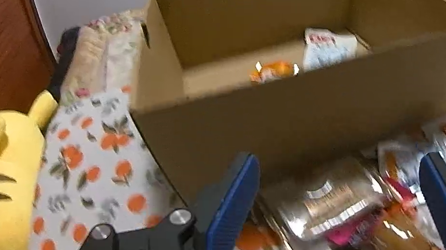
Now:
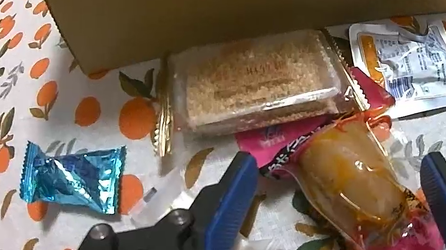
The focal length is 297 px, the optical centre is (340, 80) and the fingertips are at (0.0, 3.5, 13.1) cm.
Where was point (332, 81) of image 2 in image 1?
[377, 190]
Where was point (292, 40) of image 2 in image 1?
[341, 167]
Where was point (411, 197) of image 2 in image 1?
[434, 246]
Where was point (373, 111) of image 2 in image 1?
[405, 202]
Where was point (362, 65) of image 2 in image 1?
[390, 173]
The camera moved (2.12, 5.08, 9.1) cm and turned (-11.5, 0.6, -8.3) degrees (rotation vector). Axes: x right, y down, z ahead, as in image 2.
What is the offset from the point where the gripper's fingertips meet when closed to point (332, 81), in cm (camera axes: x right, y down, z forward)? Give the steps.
Match in image 1: (377, 190)
Lens distortion: too large to triangulate
Estimated depth ≈ 15.1 cm
Right of the camera = (x − centre x) × depth / focal length = (332 − 340) × 15.1 / 297 = -0.4 cm
Down from the camera = (y − centre y) × depth / focal length = (81 − 80) × 15.1 / 297 = 0.1 cm
Offset = (right, down, depth) − fingertips = (-0.4, 0.1, 15.1) − (0.0, 3.5, 13.1) = (-0.4, -3.4, 2.0) cm
Between the fingers? no
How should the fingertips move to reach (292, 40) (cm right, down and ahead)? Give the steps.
Match in image 1: (341, 167)
Lens distortion: too large to triangulate
Estimated depth ≈ 16.2 cm
Right of the camera = (x − centre x) × depth / focal length = (292 − 340) × 16.2 / 297 = -2.6 cm
Down from the camera = (y − centre y) × depth / focal length = (40 − 80) × 16.2 / 297 = -2.2 cm
Offset = (right, down, depth) − fingertips = (-2.6, -2.2, 16.2) − (0.0, 3.5, 13.1) = (-2.6, -5.7, 3.1) cm
Between the fingers? no
